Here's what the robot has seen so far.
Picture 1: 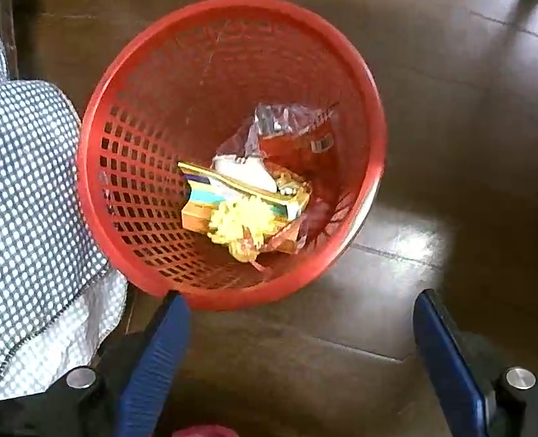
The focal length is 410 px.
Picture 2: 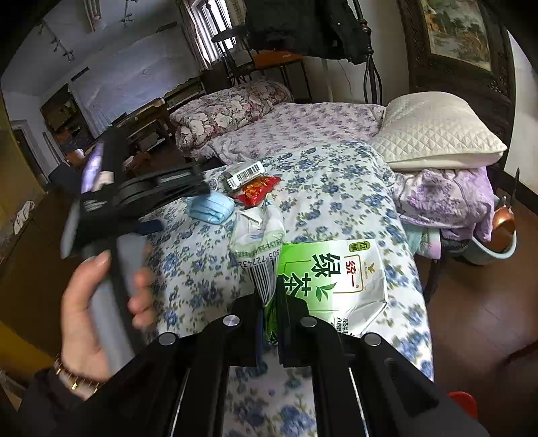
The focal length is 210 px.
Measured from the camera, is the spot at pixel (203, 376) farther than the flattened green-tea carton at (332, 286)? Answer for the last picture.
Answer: No.
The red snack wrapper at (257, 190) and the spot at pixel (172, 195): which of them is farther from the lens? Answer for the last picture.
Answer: The red snack wrapper at (257, 190).
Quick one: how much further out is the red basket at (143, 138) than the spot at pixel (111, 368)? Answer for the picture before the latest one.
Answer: 24.3 centimetres.
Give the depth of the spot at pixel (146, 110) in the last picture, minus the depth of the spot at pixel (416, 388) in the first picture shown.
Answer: 97.7 centimetres.
